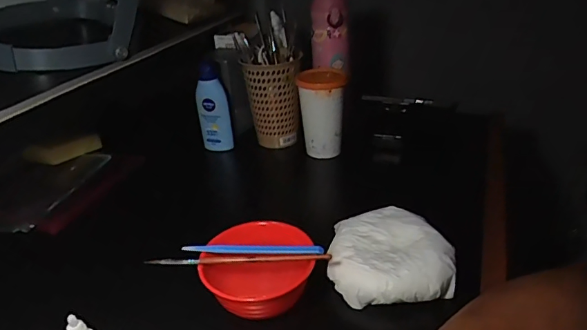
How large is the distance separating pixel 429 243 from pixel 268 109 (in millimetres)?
352

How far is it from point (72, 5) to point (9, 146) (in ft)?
0.746

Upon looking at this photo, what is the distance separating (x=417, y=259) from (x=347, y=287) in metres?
0.072

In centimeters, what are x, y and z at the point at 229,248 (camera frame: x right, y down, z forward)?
(-6.3, 8.3, 44.4)

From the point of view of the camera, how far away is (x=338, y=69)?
70.1cm

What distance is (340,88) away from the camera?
642mm

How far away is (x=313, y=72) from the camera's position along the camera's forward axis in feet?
2.237

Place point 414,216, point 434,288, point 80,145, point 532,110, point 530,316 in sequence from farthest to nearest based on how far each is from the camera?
point 532,110 → point 80,145 → point 414,216 → point 434,288 → point 530,316

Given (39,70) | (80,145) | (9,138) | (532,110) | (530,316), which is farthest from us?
(532,110)

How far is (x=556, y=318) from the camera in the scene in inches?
13.08

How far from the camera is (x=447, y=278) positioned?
42.5 cm

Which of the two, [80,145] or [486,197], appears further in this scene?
[486,197]

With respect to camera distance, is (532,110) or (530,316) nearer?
(530,316)

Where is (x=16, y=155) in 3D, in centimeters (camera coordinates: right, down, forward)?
(-40.2, -1.4, 65.5)

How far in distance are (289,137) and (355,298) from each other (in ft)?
1.180

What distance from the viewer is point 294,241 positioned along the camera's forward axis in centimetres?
47.1

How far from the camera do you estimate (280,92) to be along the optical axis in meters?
0.690

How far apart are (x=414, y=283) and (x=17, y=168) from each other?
1.862 feet

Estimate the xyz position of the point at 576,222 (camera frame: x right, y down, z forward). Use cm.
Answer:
(59.2, 12.0, 94.2)

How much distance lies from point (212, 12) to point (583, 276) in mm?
663

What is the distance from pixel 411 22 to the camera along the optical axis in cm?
80.8

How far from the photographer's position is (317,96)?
65.0cm

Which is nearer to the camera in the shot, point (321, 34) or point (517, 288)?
point (517, 288)
